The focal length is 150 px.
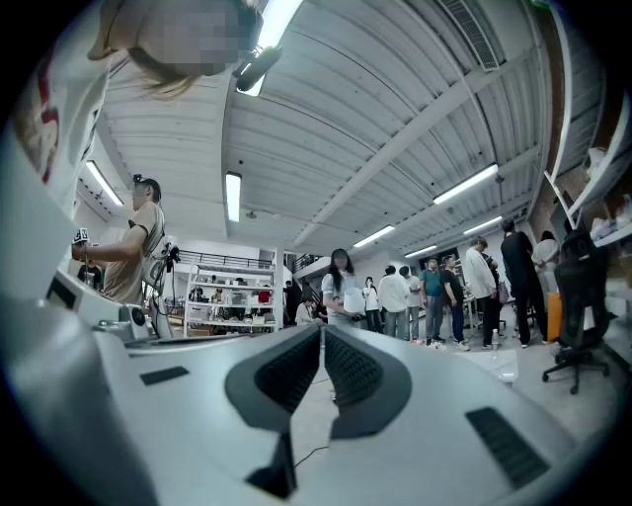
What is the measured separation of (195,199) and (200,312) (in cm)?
247.8

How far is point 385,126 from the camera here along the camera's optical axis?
1490mm

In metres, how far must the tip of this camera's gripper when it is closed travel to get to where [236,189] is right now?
2.459

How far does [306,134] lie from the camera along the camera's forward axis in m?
1.652

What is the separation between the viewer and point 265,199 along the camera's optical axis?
9.296 ft

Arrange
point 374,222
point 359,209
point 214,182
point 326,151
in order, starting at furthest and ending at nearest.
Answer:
point 374,222
point 359,209
point 214,182
point 326,151

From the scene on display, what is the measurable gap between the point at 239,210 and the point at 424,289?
13.488 ft

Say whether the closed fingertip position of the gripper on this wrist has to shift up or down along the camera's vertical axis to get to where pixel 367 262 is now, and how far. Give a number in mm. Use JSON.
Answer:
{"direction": "down", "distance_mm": 409}

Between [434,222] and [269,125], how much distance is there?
4.832 metres

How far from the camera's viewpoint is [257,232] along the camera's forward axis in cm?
415.1

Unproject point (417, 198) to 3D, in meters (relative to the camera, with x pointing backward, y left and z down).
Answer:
(-2.838, -2.163, -1.184)

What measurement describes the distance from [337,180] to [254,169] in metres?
1.407

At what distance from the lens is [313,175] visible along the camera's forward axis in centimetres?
234.3

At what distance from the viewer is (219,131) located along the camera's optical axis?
1286 millimetres

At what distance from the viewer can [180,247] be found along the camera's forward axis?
6562 millimetres

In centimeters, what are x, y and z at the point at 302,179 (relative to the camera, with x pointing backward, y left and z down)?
(-241.5, 28.0, -125.0)

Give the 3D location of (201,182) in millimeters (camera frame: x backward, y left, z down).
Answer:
(-2146, 2114, -1257)

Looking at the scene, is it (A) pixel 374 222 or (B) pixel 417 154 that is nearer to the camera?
(B) pixel 417 154

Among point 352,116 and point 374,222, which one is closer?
point 352,116

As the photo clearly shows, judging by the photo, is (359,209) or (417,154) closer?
(417,154)

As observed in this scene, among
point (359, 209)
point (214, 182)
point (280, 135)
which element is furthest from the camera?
point (359, 209)

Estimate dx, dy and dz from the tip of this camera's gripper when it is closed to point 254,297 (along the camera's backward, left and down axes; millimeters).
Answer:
(-3220, 1542, 1052)

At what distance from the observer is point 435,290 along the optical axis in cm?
266.5

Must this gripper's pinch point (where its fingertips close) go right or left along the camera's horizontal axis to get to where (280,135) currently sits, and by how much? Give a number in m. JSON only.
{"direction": "left", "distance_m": 0.491}

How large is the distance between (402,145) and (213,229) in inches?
185.41

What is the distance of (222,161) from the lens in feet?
5.690

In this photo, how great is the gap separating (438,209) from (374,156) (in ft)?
7.841
